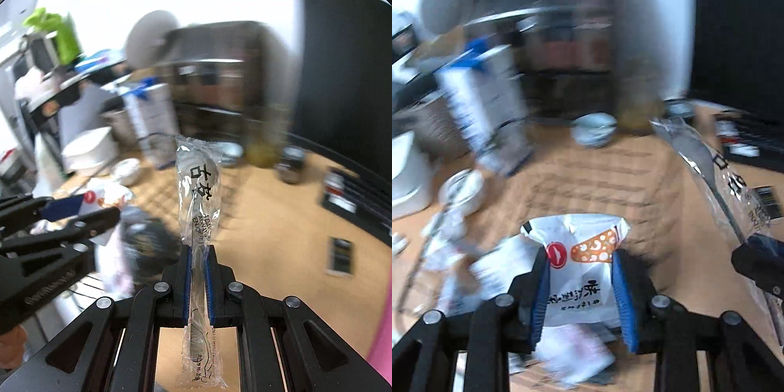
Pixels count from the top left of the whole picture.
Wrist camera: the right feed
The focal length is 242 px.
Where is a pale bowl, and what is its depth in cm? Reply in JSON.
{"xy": [594, 127], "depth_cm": 39.8}
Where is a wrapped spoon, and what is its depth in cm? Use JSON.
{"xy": [711, 168], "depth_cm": 12.3}
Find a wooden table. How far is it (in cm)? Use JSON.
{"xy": [621, 176], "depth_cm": 37.0}
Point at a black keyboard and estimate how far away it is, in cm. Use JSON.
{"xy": [778, 148], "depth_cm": 34.4}
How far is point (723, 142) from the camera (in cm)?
37.1
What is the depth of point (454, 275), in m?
0.19
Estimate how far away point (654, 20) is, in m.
0.36
